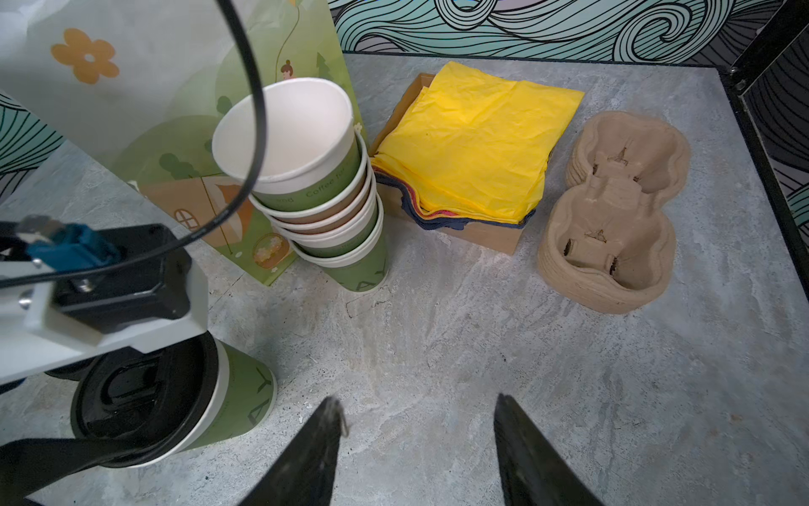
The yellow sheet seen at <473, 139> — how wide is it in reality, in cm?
I'd estimate 20.4 centimetres.
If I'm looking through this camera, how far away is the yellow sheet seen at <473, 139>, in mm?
It's about 379 millimetres away.
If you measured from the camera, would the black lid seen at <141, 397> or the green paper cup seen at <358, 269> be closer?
The black lid, by the look of it.
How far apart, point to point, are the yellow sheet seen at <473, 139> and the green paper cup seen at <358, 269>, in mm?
My estimate is 231 millimetres.
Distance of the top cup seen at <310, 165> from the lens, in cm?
It's roughly 15.9 centimetres from the lens.
